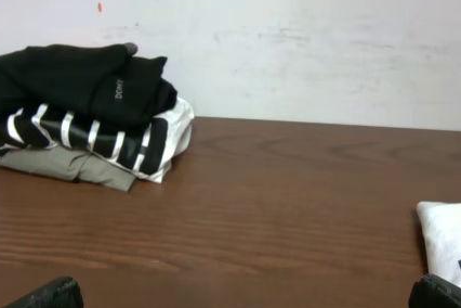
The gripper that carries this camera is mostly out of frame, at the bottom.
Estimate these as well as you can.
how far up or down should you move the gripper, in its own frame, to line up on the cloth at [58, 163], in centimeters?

down by 9.6 centimeters

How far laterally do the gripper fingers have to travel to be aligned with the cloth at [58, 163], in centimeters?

left by 21.5 centimeters

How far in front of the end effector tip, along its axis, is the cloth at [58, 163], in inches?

approximately 11.4 inches

